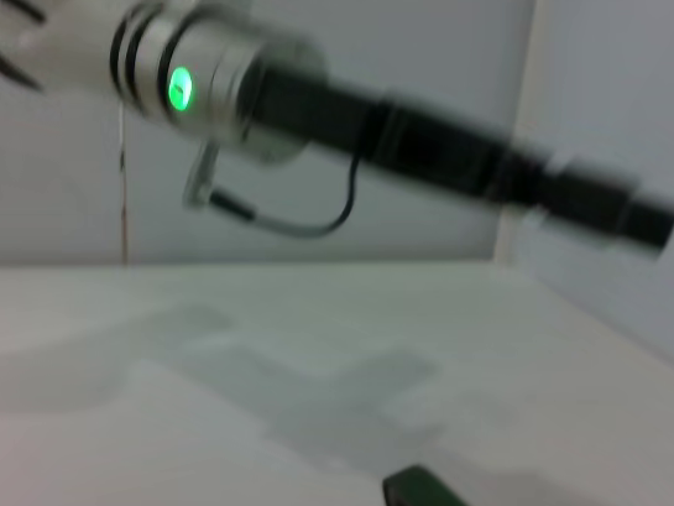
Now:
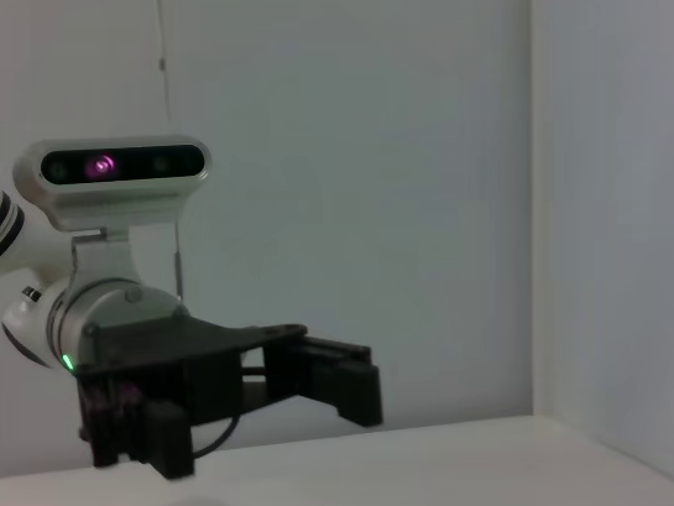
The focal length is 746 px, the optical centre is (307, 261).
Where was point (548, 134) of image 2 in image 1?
out of view
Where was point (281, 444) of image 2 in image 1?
[223, 265]
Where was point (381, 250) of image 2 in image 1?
[356, 62]
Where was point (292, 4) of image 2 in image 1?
out of view
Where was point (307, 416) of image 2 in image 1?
[254, 238]
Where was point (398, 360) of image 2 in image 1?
[360, 189]
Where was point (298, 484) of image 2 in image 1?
[237, 307]
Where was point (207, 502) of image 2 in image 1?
[135, 317]
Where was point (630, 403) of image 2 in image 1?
[600, 257]
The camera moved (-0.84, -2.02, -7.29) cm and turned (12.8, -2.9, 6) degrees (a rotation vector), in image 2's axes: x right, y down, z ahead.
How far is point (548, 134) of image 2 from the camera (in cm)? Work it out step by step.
In image 1: out of view, so can't triangulate
Depth by eye ≈ 76.5 cm
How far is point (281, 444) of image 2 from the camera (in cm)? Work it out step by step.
In image 1: (223, 265)
Lens distortion: small
Corrected for the turn = (223, 265) rotated by (-12.8, 2.9, -6) degrees = (269, 441)
Disparity in x = 269 - 281 = -12 px
Pixels from centre = 269 - 307 = -38 px
Depth = (focal length * move right - pixels from centre * move ahead) / disparity = (746 * (-0.84) - (-38) * (-7.29)) / (-12) = (-626.64 - 277.02) / (-12) = -903.66 / (-12) = 75.3 cm
